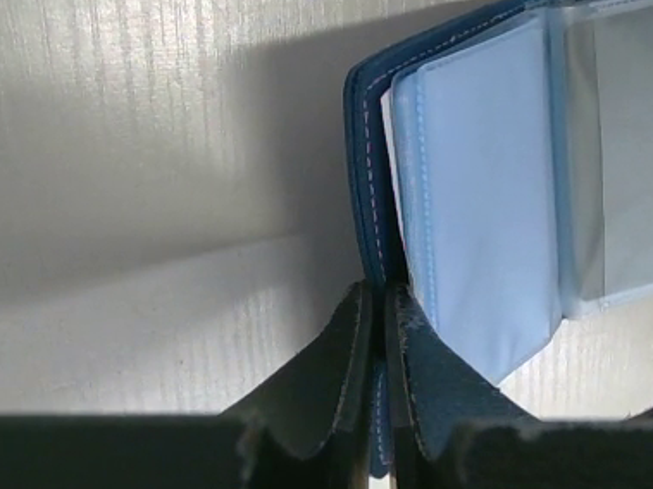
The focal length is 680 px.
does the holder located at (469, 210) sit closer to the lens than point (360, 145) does No
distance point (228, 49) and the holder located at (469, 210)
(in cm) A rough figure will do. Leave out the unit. 6
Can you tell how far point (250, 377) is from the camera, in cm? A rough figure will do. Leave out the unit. 16
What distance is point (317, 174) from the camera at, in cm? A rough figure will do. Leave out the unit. 15
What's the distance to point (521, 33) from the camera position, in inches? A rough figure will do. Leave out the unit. 6
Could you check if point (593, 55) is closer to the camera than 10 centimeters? No
